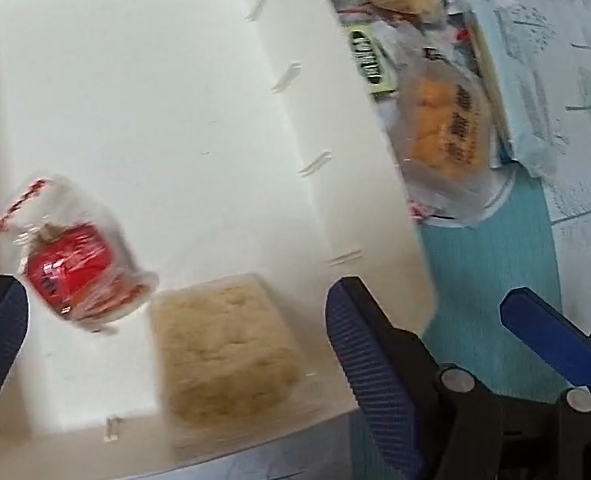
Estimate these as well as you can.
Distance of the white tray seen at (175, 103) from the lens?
Relative to the camera, the white tray seen at (175, 103) sits at a depth of 27.9 centimetres.

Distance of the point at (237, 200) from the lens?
Relative to the camera, the point at (237, 200) sits at a depth of 28.2 centimetres.

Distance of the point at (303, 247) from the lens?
Relative to the camera, the point at (303, 247) sits at a depth of 29.2 centimetres.

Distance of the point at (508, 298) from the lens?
Relative to the camera, the point at (508, 298) sits at a depth of 18.2 centimetres.

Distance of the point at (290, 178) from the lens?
Relative to the camera, the point at (290, 178) sits at a depth of 29.6 centimetres.

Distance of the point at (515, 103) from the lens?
Relative to the camera, the point at (515, 103) sits at a depth of 30.9 centimetres.

